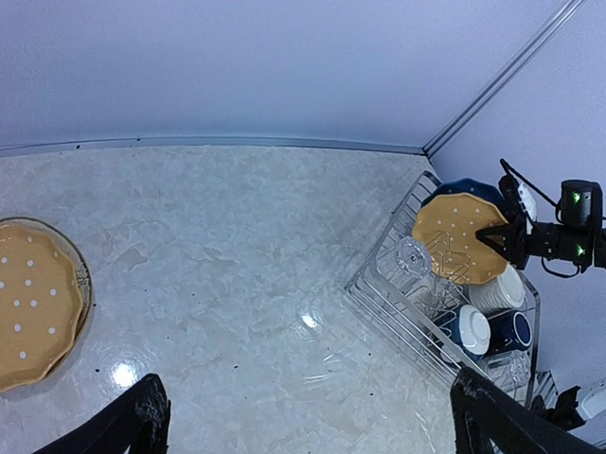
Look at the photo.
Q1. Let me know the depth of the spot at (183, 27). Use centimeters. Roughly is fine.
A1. 37 cm

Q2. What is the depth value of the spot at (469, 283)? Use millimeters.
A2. 566 mm

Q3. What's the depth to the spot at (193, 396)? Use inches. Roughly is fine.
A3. 13 in

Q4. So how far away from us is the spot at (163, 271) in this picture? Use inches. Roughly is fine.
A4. 16 in

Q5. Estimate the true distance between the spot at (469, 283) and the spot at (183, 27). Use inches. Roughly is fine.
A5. 25 in

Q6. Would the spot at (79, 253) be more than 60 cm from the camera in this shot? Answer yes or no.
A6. no

